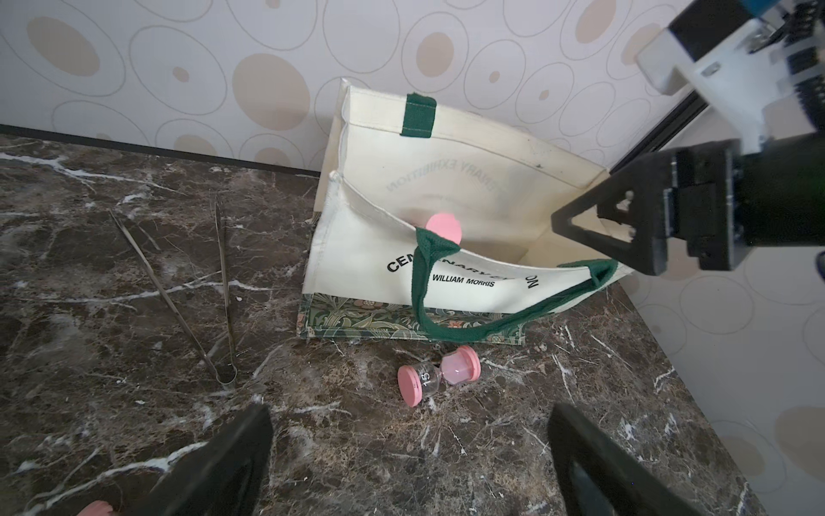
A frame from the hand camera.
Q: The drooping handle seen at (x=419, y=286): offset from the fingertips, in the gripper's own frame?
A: right by 0.008 m / down by 0.033 m / forward by 0.128 m
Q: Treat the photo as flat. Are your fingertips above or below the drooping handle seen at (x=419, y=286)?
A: below
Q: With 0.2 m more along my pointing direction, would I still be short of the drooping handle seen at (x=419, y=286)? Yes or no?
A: no
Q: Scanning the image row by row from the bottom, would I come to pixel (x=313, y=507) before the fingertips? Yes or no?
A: yes
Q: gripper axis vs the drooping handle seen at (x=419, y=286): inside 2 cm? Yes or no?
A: no
